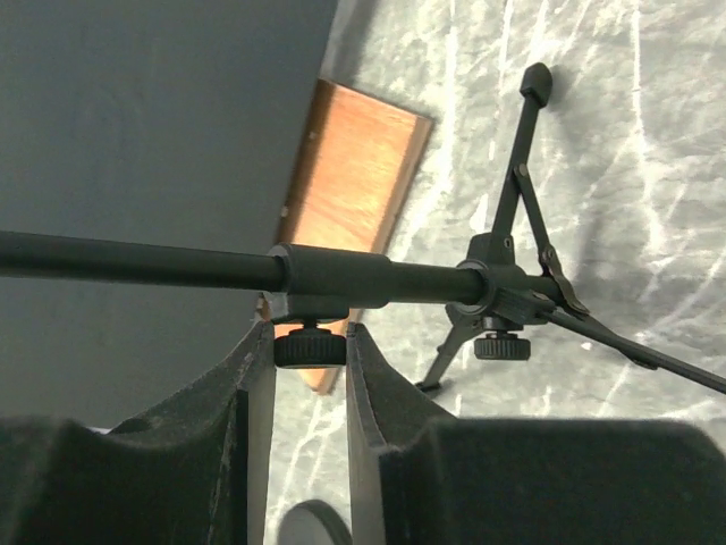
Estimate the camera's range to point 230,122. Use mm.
371
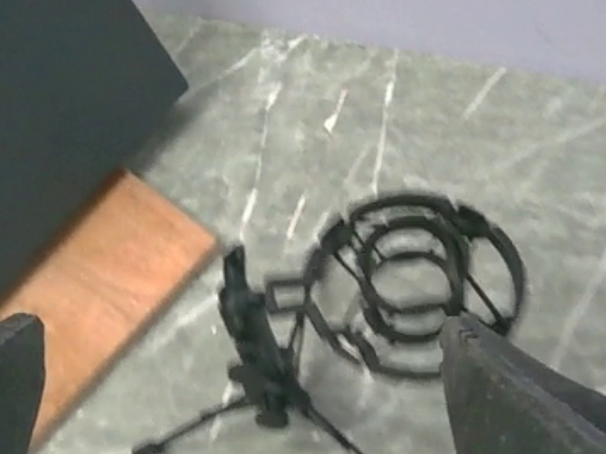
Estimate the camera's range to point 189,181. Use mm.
617
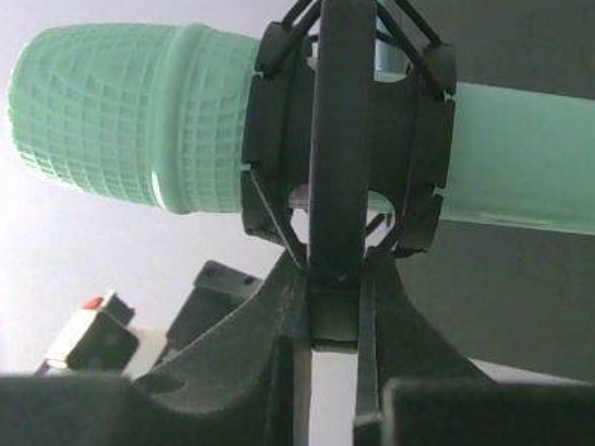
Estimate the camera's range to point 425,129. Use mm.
138
